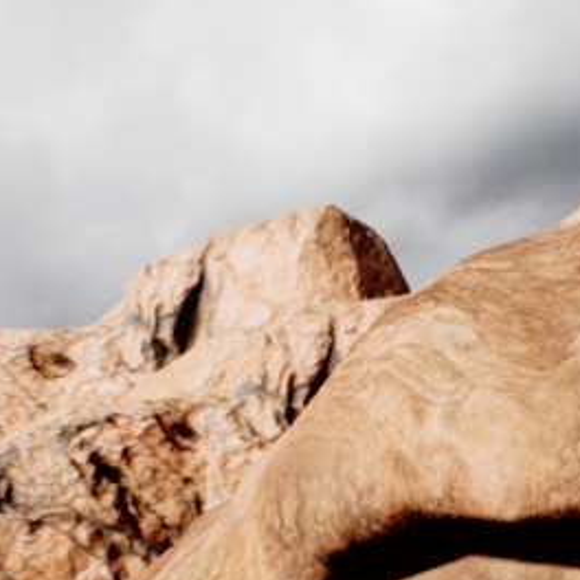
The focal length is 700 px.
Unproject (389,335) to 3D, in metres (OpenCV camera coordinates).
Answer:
(1.28, 0.59, 8.81)

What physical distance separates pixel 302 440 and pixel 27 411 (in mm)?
81032

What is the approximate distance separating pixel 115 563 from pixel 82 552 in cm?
175

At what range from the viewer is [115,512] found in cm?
3919

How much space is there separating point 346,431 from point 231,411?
39.7 m

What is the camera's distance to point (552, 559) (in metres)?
7.23

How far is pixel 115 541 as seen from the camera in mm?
38623

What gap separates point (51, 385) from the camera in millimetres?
85174

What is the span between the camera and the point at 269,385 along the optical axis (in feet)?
158

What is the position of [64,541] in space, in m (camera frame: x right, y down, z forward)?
(-11.74, 13.50, 38.07)

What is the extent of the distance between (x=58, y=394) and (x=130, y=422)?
4400 cm

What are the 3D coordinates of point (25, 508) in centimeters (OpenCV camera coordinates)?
(-1430, 1229, 4030)

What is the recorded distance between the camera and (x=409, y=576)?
8041 millimetres

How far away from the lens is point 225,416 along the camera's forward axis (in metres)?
46.7

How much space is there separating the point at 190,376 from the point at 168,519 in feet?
47.9

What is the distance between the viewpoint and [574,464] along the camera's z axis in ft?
20.8

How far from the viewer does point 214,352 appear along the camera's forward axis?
55.1 m

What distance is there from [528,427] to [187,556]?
7.60m
